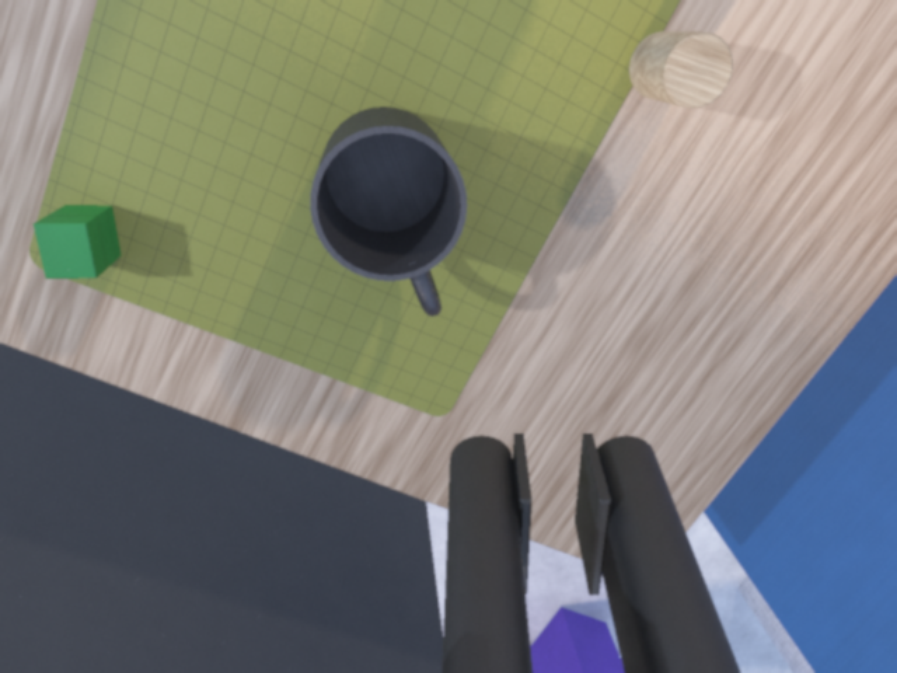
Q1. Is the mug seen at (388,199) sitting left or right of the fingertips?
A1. left

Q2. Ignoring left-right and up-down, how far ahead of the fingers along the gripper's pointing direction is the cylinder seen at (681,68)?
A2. 25.4 cm

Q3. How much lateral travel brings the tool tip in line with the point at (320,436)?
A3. left: 11.5 cm

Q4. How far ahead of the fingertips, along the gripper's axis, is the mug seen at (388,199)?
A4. 27.7 cm

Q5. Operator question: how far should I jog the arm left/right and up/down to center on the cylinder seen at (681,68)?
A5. right: 8.9 cm, up: 5.0 cm

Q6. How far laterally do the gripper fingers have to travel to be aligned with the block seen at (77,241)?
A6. left: 21.8 cm

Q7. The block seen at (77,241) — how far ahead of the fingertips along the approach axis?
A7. 21.9 cm

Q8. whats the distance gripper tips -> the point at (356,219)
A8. 28.8 cm

